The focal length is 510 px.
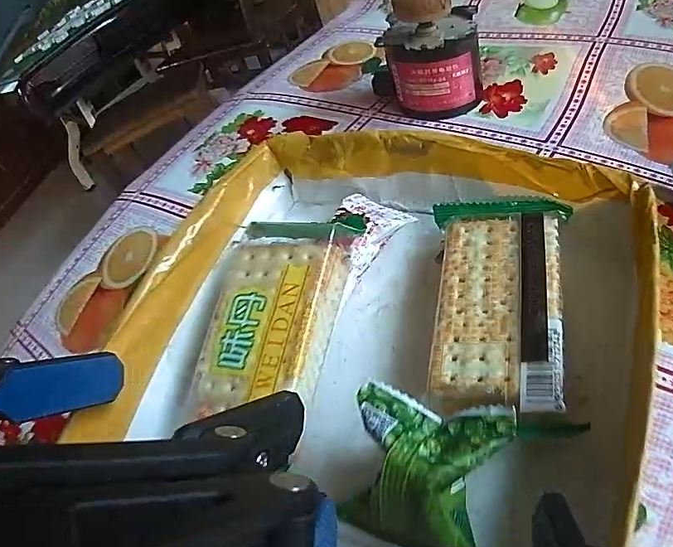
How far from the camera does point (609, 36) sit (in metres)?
0.293

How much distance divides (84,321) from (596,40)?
1.209 ft

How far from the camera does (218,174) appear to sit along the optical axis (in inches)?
12.64

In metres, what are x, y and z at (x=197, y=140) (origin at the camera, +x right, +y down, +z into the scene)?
(-0.105, -0.100, 0.363)

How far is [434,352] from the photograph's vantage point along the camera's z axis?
0.172m

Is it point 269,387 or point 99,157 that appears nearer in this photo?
point 269,387

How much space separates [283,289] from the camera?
0.634 ft

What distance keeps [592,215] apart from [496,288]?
5.8 centimetres

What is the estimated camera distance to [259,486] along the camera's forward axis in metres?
0.081

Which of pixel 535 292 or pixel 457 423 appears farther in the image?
pixel 535 292

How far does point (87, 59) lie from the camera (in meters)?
1.294

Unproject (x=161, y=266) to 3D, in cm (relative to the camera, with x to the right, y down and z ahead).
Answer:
(-7.4, -0.5, 20.7)

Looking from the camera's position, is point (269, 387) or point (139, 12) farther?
point (139, 12)

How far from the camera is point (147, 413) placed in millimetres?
197

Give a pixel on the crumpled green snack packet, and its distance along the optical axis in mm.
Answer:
(431, 483), 126 mm

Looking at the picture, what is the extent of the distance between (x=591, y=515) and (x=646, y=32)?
0.319 meters

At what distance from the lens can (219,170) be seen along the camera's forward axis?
32.4cm

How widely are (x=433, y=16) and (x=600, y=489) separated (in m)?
0.247
